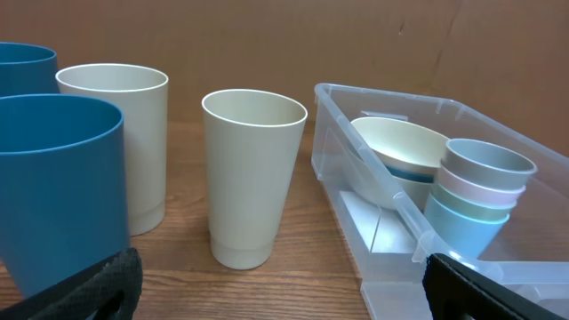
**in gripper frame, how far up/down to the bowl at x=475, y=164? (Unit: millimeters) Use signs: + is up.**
-46

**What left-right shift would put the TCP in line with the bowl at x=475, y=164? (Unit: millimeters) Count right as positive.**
+174

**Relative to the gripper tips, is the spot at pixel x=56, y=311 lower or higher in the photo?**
lower

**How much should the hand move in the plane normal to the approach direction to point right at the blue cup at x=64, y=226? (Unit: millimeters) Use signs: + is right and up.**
(-135, -41)

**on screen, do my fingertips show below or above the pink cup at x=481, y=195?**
below

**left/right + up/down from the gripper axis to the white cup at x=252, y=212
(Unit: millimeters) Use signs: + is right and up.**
(-29, -81)

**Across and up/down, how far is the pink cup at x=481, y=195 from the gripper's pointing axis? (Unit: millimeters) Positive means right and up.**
(+181, -72)

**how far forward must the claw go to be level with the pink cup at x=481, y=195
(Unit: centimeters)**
15.3

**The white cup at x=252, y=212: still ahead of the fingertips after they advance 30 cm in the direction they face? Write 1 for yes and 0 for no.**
0

